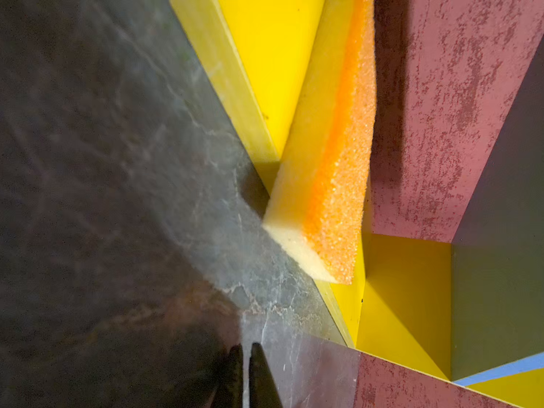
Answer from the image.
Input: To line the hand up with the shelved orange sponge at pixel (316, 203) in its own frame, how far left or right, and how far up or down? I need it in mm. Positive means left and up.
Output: (-22, 57)
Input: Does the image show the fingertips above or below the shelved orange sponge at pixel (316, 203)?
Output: below
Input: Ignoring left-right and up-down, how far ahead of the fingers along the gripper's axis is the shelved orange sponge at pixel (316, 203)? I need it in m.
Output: 0.009
